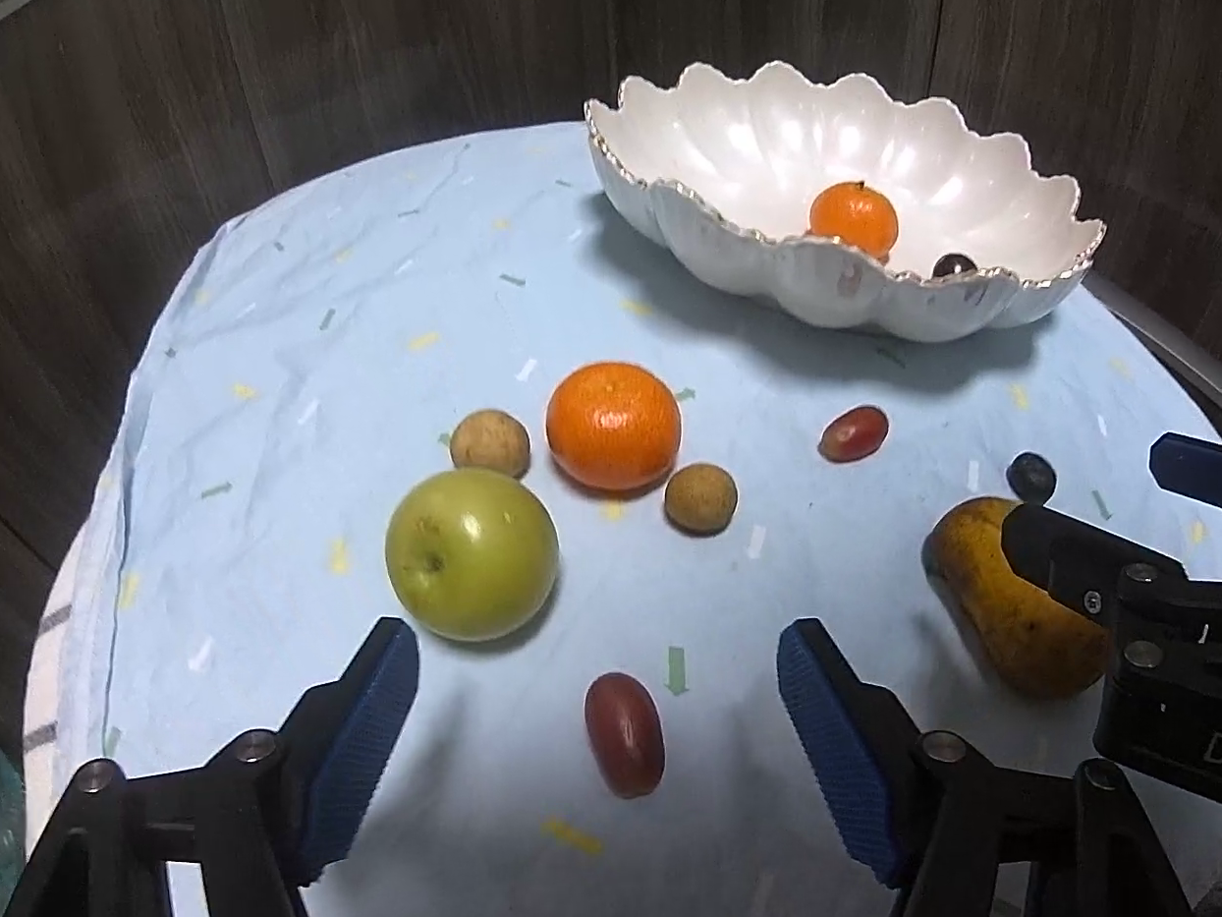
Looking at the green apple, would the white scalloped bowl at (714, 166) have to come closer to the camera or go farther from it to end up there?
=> Closer.
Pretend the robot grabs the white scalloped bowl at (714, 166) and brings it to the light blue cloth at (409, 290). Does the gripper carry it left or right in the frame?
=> Left.
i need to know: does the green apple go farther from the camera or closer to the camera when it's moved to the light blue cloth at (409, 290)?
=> Farther.
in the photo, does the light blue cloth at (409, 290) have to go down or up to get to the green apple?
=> Down.
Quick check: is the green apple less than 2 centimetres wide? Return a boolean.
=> False
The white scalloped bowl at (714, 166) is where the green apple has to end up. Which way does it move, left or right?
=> Right.
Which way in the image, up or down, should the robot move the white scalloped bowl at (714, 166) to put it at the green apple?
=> Down.
